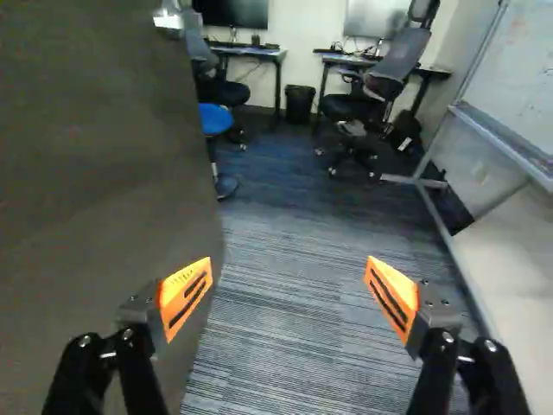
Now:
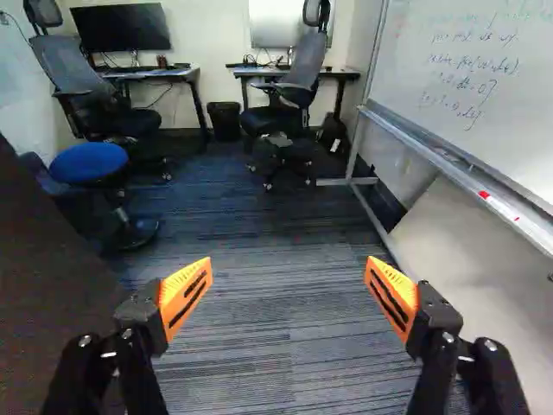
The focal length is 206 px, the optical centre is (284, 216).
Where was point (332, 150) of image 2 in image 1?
[400, 148]
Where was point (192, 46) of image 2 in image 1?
[285, 28]
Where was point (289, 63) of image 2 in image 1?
[376, 54]
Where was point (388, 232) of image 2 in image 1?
[451, 235]
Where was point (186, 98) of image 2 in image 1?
[268, 77]
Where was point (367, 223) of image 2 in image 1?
[430, 223]
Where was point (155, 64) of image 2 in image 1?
[250, 42]
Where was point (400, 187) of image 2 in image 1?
[472, 195]
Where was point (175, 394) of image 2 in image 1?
[246, 315]
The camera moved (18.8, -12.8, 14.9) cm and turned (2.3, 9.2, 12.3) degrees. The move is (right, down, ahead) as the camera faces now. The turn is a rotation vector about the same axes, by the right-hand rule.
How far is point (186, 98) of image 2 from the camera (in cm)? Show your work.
Same point in image 1: (268, 77)
Lens distortion: small
Corrected for the turn = (268, 77) rotated by (-2.3, -9.2, -12.3) degrees = (206, 94)
Disparity in x = 206 - 186 = 20 px
Pixels from centre = 206 - 284 = -78 px
Depth = (focal length · move right - pixels from centre · move ahead) / disparity = (206 · 18.8 - (-78) · 14.9) / 20 = (3872.8 - (-1162.2)) / 20 = 5035 / 20 = 251.8 cm
